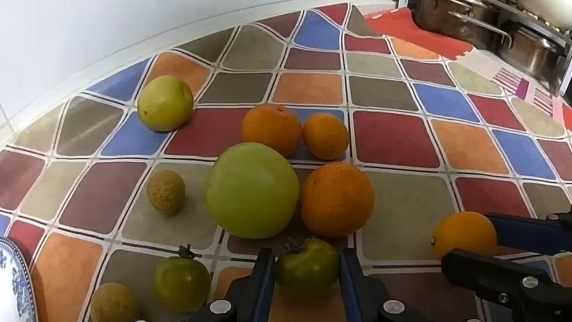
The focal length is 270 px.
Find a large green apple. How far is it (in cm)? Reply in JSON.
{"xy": [251, 186], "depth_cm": 12.3}
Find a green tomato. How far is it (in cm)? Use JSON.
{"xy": [308, 268], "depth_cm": 11.0}
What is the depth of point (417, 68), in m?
0.316
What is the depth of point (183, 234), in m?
0.149
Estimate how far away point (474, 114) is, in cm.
25.1
